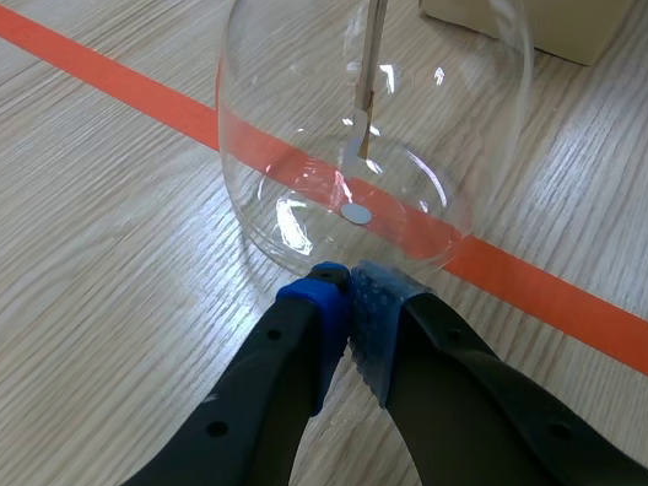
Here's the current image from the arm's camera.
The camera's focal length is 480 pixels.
Q1. Need to know the nearer one: the surface at 547,139 or the surface at 260,257.
a) the surface at 260,257
b) the surface at 547,139
A1. a

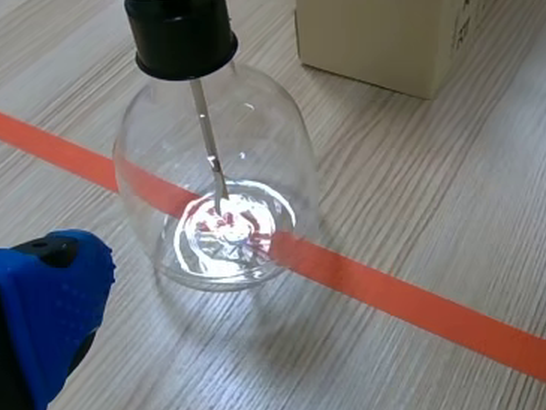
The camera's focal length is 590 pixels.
Q2. Need to know the nearer one: the surface at 406,77 or the surface at 501,213.
a) the surface at 406,77
b) the surface at 501,213
A2. b

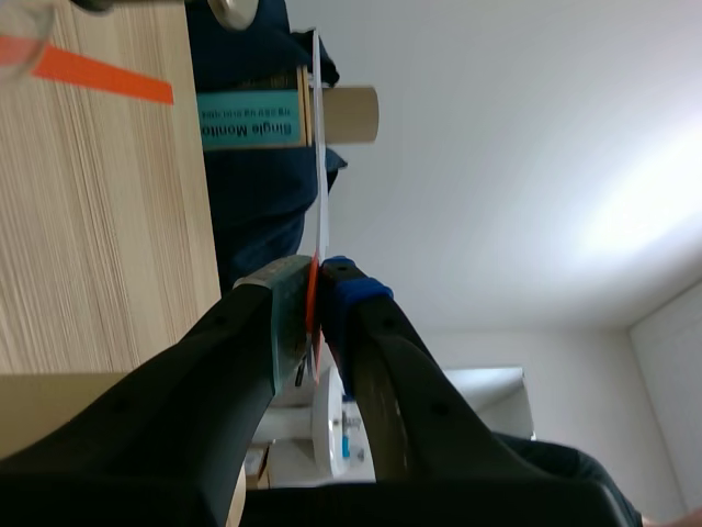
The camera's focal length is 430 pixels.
Q3. Need to know the nearer one: the surface at 474,311 or the surface at 306,63.
a) the surface at 306,63
b) the surface at 474,311
A3. a

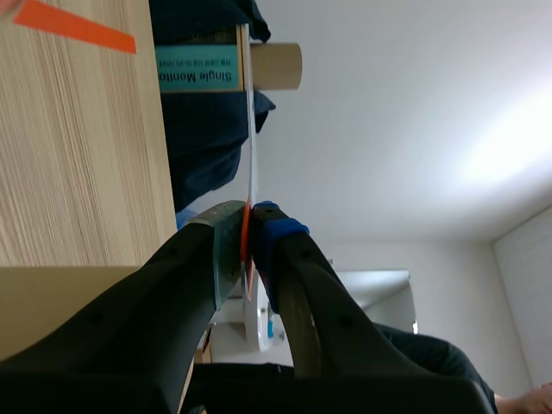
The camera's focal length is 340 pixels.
Q4. Need to know the nearer one: the surface at 370,222 or the surface at 485,85.
a) the surface at 485,85
b) the surface at 370,222
A4. a

